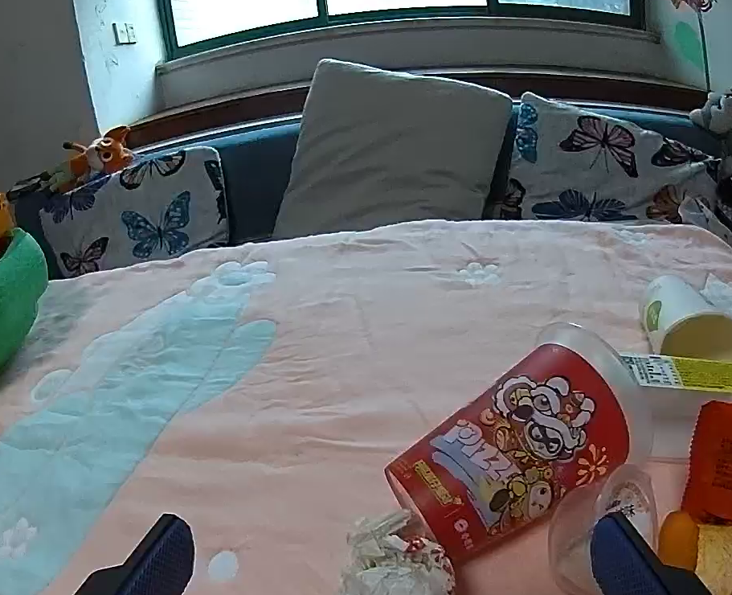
> How far from the camera would you say the paper wad located at (393, 584) is?
6.5 inches or so.
> Check whether the distance from the camera to pixel (222, 218) is below 20 inches. Write 1 for yes and 0 for no.
0
> Give the depth of the bed located at (260, 409) relative to the camera.
13.2 inches, roughly.
> Looking at this photo, is pixel (221, 47) or pixel (709, 386) farther from where the picture was taken?
I think pixel (221, 47).
